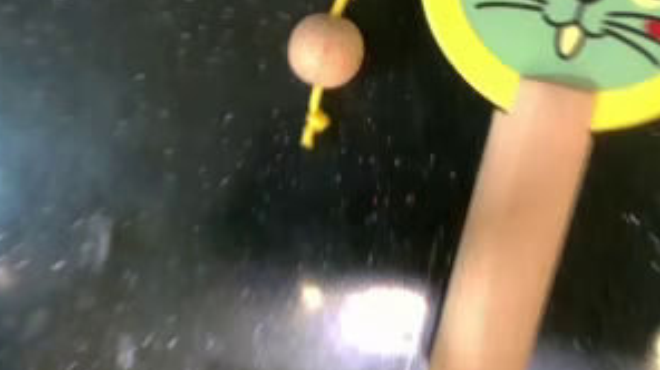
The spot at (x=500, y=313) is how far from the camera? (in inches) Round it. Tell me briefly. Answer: The spot at (x=500, y=313) lies at roughly 4 inches from the camera.
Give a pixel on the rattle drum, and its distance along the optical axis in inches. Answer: (x=542, y=92), 4 inches
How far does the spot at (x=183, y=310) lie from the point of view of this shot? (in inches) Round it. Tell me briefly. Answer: Relative to the camera, the spot at (x=183, y=310) sits at a depth of 5 inches.
